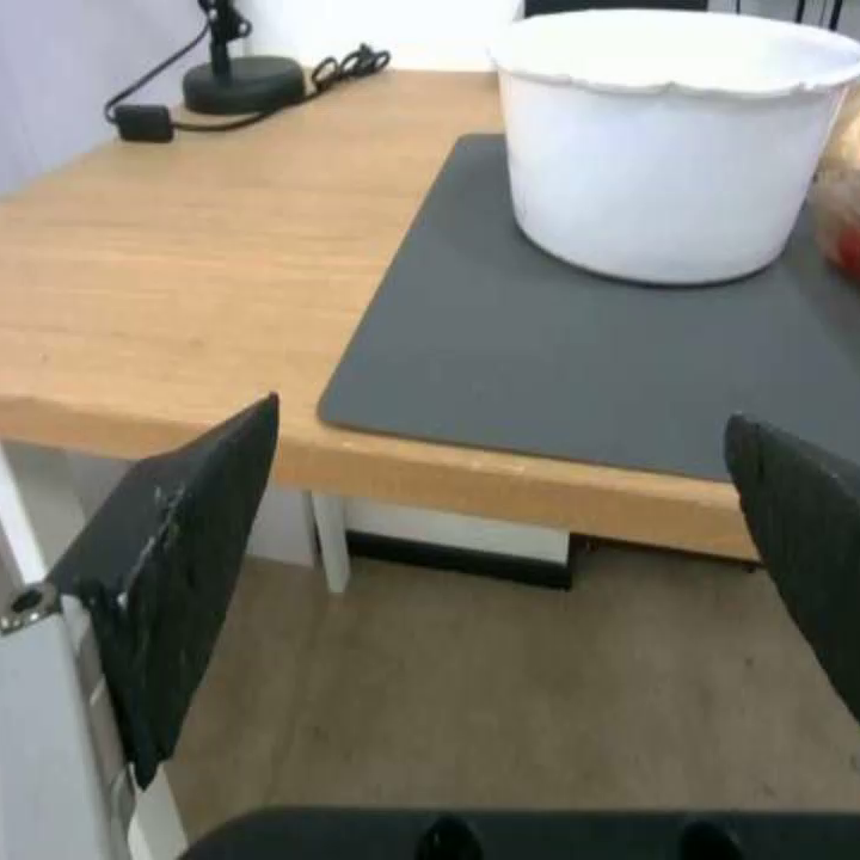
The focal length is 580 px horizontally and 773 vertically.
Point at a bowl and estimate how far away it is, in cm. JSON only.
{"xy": [671, 145], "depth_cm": 30.1}
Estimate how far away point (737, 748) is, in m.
0.988
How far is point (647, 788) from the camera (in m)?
0.950
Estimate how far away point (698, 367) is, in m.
0.296
